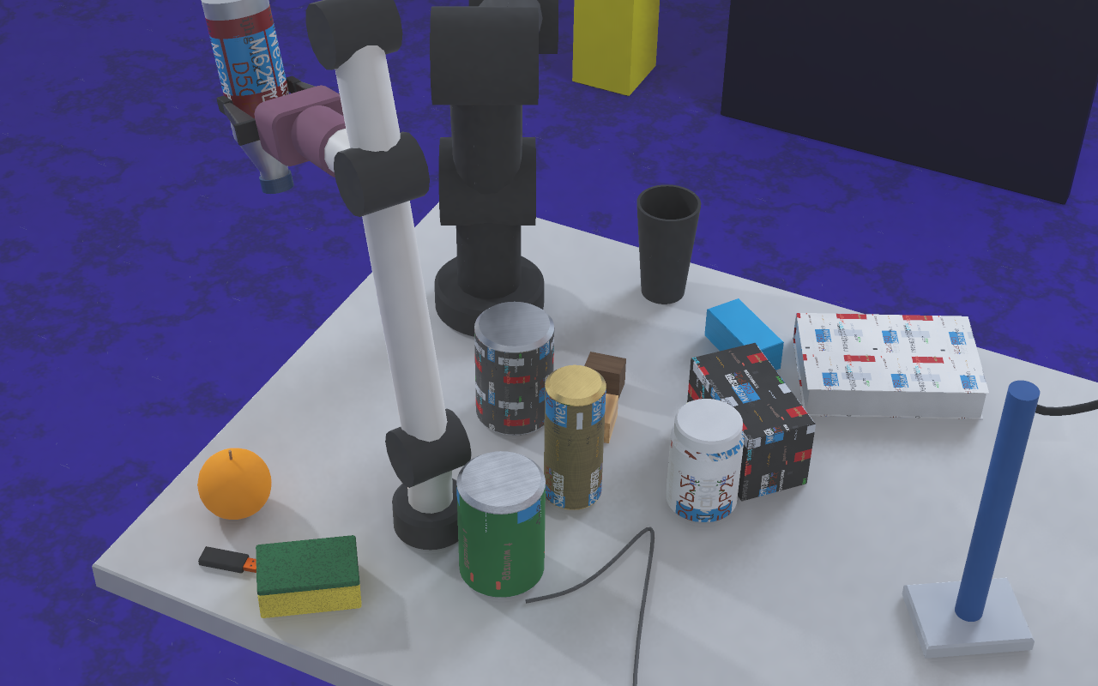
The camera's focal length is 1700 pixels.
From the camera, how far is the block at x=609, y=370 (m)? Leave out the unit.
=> 1.64
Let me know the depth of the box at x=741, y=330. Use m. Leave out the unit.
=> 1.69
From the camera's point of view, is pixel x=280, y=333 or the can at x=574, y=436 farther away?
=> pixel x=280, y=333
